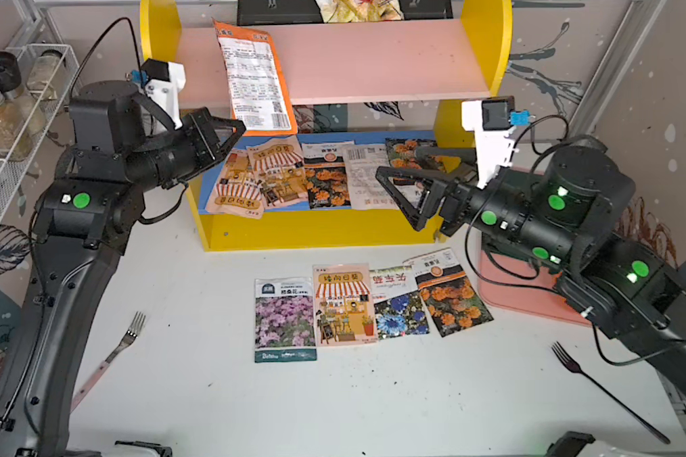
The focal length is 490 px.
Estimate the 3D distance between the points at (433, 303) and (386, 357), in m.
0.146
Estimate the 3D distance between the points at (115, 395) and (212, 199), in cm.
38.0
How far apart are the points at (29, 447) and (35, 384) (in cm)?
4.6
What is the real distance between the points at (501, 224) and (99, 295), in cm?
40.0
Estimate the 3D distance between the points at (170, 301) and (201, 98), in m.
0.429
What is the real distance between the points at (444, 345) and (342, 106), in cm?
60.4
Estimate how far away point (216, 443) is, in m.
0.811
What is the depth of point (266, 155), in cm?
100.6
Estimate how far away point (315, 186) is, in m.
0.960
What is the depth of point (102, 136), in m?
0.477
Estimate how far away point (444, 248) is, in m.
1.038
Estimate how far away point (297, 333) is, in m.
0.911
